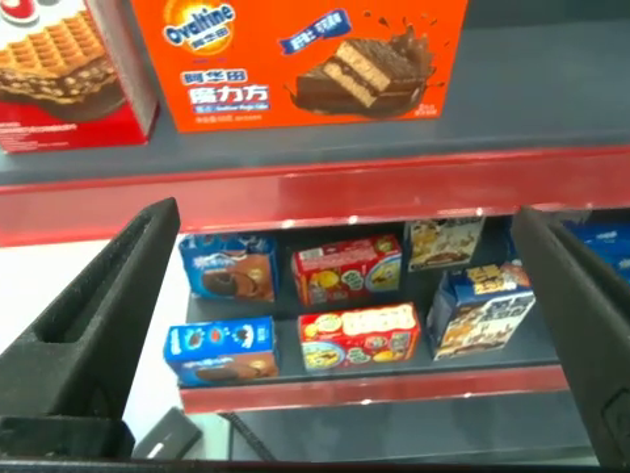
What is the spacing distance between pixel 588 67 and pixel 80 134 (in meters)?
0.357

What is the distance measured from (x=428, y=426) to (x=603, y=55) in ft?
2.449

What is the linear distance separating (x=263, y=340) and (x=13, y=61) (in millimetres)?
392

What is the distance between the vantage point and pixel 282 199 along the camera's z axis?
0.890 ft

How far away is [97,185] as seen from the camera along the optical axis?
267 mm

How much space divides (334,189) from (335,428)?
30.69 inches

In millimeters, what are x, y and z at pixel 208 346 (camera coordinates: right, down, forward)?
(-133, 138, 541)

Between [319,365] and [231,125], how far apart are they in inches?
15.78

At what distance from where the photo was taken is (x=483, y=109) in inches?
11.39

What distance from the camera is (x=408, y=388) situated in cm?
59.6

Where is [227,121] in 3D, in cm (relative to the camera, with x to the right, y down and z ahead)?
(-5.5, -7.3, 27.8)

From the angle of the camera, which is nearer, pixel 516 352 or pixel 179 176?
pixel 179 176

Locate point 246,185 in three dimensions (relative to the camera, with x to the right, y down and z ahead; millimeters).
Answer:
(-42, -31, 267)

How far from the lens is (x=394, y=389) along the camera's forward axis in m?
0.598

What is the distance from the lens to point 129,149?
0.911ft

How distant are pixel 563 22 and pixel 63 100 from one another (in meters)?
0.386

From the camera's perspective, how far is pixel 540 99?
29.6cm

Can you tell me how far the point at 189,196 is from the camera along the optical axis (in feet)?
0.885

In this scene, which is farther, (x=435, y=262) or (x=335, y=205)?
(x=435, y=262)

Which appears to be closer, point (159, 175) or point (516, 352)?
point (159, 175)

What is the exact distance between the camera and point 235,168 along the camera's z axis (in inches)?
10.62

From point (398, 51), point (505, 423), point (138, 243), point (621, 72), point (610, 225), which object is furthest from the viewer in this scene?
point (505, 423)

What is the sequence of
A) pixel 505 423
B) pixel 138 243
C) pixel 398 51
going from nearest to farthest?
pixel 138 243, pixel 398 51, pixel 505 423
